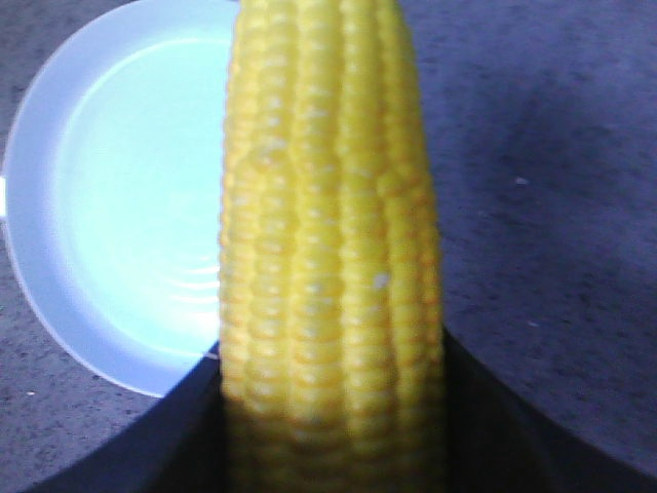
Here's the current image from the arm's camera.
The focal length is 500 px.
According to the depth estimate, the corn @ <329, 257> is 8.4 cm from the camera.
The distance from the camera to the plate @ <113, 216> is 25.5 cm.
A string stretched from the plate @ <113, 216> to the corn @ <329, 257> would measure 20.2 cm.
